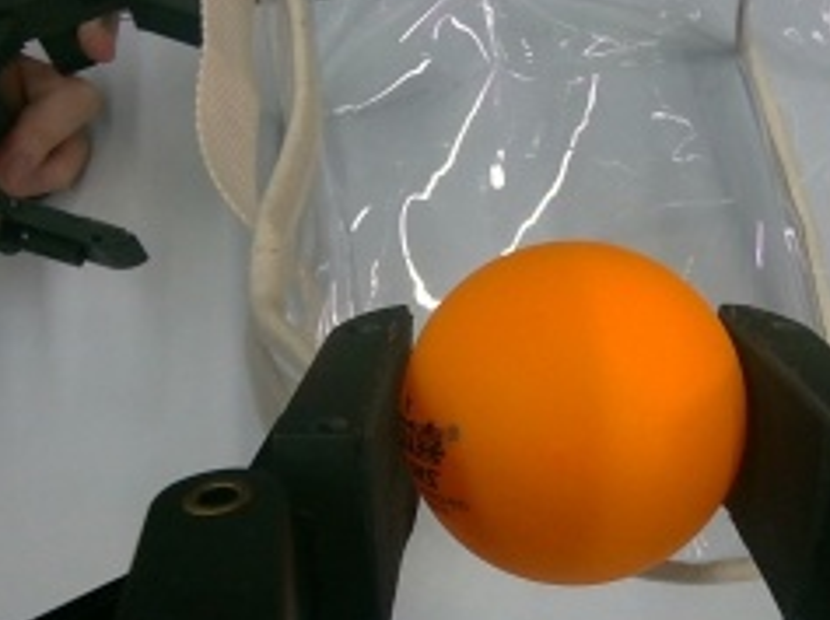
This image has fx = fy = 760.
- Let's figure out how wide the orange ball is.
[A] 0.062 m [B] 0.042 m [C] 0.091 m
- B
